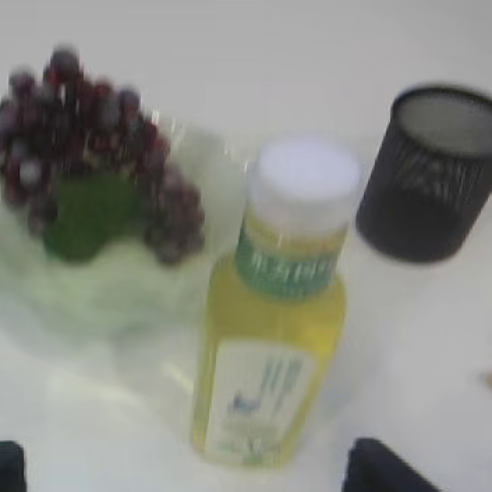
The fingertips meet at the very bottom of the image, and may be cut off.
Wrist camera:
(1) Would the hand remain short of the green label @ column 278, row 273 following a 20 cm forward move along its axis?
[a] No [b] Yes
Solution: a
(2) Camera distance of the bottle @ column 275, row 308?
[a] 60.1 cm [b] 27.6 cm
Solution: b
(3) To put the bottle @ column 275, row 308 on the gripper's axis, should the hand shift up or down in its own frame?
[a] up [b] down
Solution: b
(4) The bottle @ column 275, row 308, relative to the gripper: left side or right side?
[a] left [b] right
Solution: b
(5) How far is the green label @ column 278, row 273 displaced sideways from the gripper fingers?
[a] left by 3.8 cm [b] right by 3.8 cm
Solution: b
